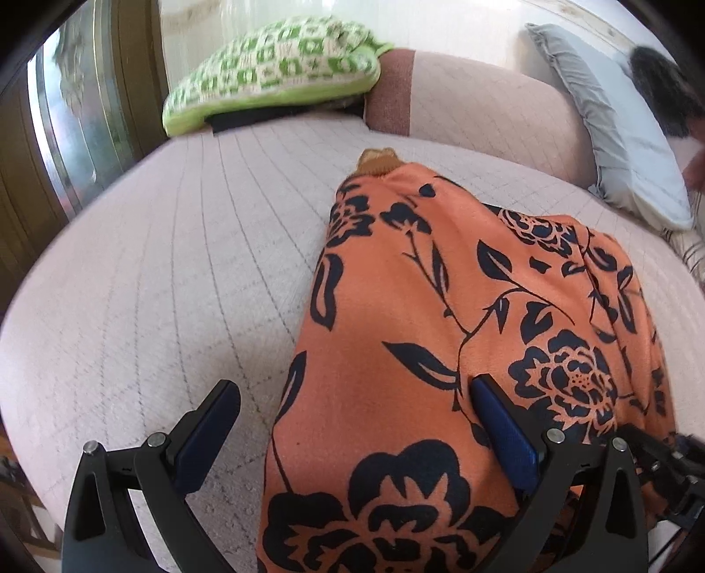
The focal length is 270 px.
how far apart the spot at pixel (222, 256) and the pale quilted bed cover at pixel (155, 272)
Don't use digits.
seven centimetres
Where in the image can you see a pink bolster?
(463, 96)
